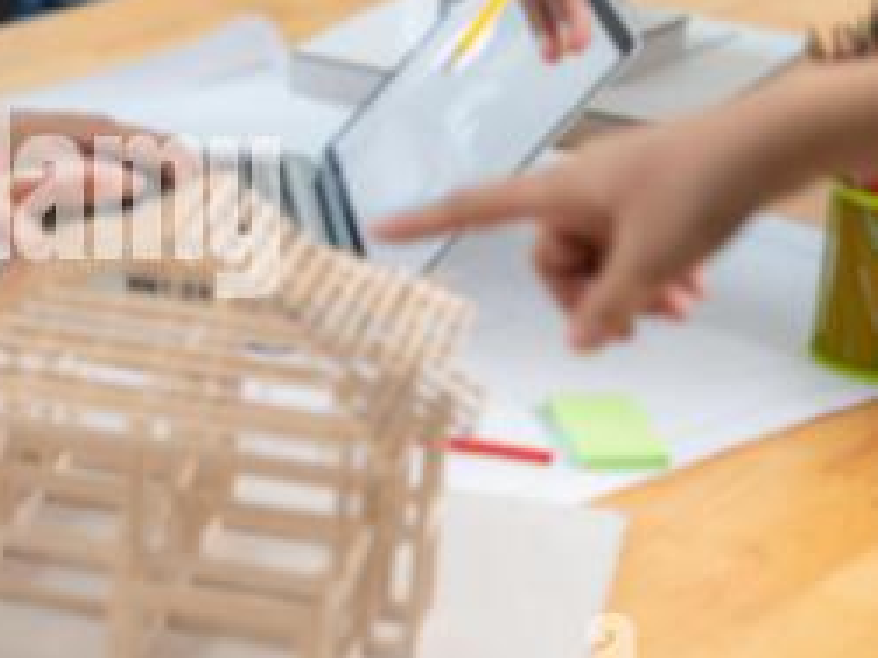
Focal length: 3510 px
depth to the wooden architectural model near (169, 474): 1.47 meters
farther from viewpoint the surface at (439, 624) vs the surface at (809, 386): the surface at (809, 386)
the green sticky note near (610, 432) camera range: 1.69 meters
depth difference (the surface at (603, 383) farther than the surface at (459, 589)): 0.24 meters
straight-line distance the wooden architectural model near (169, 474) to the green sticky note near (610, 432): 0.31 meters
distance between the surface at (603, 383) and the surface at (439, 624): 0.30 meters
